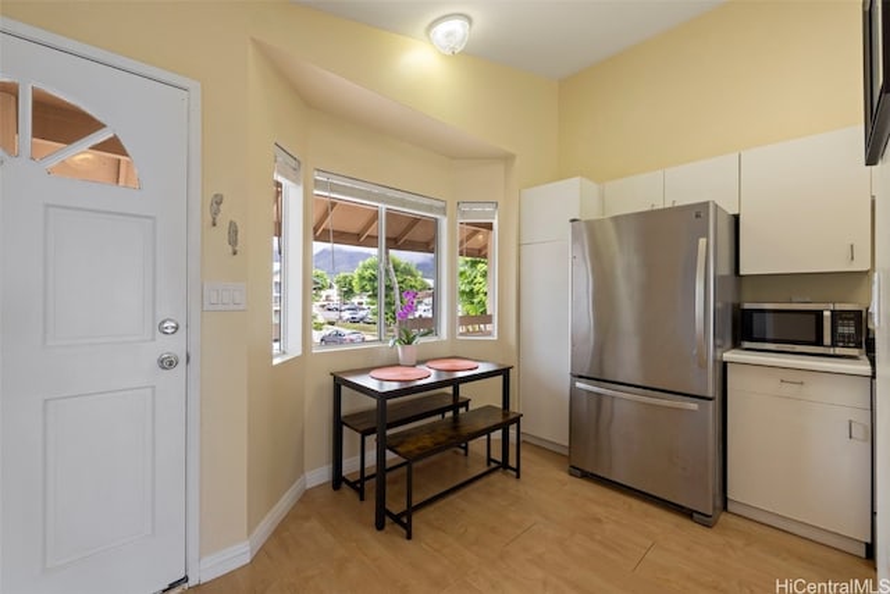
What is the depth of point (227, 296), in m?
1.706
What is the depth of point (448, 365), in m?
2.739
